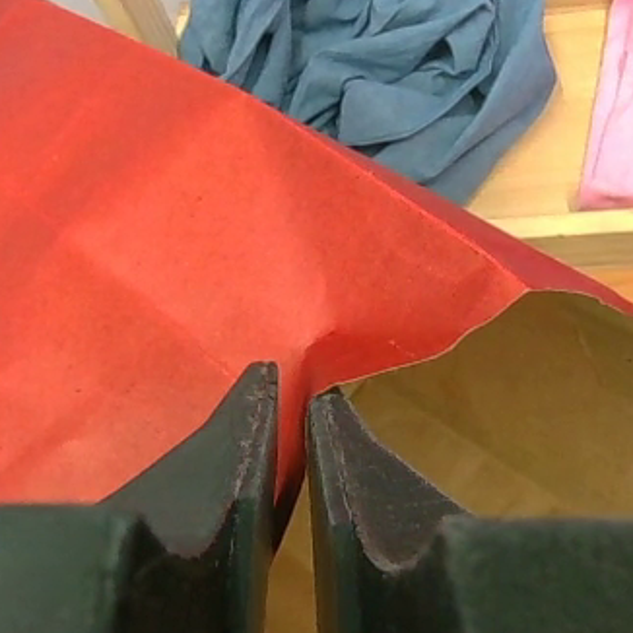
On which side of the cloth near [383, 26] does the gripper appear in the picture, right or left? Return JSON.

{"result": "left"}

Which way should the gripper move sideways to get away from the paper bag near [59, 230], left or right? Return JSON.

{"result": "right"}

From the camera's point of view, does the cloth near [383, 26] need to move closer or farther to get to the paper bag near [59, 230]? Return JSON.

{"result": "closer"}

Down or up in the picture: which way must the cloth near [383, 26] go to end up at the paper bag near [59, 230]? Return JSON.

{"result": "down"}

